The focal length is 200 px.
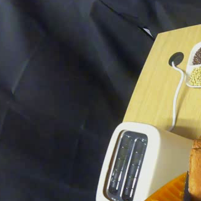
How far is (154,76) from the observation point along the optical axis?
61.8cm

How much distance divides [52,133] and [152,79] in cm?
51.4

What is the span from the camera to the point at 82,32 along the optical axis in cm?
89.8

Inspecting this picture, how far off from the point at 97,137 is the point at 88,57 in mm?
424

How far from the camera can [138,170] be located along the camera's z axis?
0.936ft

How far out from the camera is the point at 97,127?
0.943 meters

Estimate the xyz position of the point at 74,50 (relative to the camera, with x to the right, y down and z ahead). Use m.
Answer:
(-0.140, -0.257, 0.928)

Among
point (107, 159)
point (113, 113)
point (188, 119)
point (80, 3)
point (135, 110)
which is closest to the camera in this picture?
point (107, 159)

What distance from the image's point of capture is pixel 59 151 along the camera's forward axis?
87.1 cm

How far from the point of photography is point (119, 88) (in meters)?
1.020

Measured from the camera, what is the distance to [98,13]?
869 mm

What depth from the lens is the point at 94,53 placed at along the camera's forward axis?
950mm

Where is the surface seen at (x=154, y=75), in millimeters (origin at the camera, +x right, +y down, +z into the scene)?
(171, -92, 623)

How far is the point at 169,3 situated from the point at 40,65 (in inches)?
25.69

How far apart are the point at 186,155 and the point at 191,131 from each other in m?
0.125

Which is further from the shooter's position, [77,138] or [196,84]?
[77,138]

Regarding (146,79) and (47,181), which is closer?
(146,79)
